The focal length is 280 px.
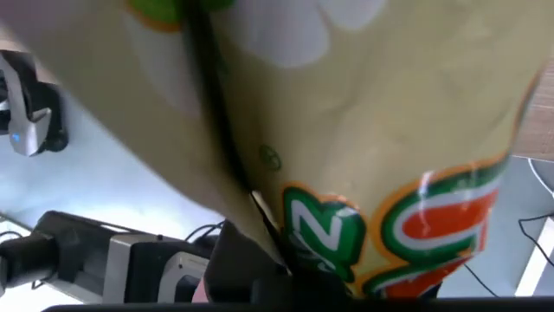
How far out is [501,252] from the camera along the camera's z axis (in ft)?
3.451

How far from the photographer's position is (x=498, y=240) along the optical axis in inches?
41.62

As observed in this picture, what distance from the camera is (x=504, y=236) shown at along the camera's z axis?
1.049 meters

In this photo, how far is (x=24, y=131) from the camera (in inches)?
61.27

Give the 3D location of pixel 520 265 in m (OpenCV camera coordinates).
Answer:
(0.888, 0.402, 1.028)

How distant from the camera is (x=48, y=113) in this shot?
1.616m

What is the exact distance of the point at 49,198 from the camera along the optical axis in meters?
2.066

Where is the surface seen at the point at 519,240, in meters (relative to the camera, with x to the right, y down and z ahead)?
(0.887, 0.311, 1.030)

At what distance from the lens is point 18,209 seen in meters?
2.244

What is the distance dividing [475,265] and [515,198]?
0.965 feet

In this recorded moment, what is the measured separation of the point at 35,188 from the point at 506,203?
2.876 metres

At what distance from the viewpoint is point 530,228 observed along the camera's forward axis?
1.016 metres

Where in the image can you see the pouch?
[390, 113]

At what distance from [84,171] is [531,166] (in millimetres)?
2342
